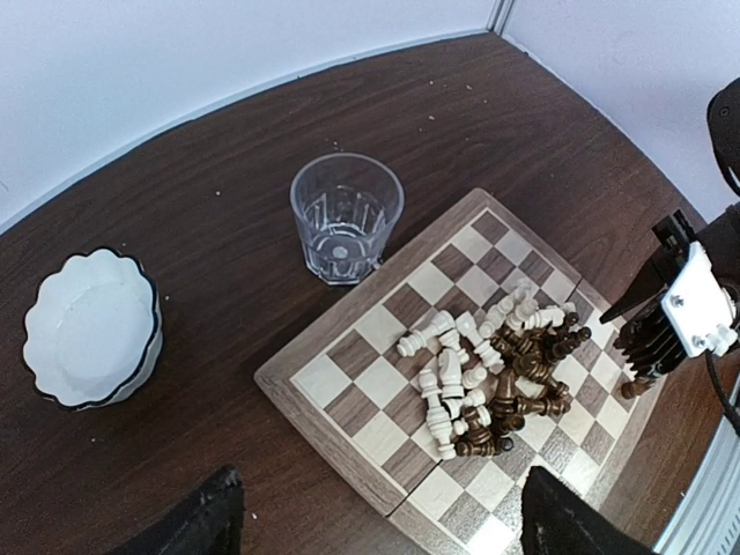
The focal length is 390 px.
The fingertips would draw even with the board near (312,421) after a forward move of 14.1 cm.
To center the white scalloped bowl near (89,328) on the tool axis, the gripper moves 26.3 cm to the left and 6.2 cm down.
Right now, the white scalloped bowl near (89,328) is 32.2 cm from the gripper tips.
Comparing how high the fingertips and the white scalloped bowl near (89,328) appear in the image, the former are lower.
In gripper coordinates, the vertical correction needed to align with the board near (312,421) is 11.0 cm down.
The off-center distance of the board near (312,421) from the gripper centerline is 5.1 cm to the left.
